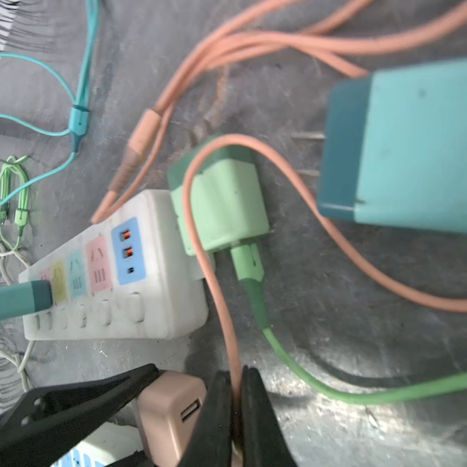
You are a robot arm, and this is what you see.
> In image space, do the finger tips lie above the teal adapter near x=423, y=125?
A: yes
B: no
B
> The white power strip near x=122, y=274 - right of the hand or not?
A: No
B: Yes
A
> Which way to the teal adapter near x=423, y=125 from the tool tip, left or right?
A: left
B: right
B
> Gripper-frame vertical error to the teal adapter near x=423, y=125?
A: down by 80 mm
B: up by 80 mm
B
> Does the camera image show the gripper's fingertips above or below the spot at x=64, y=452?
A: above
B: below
A
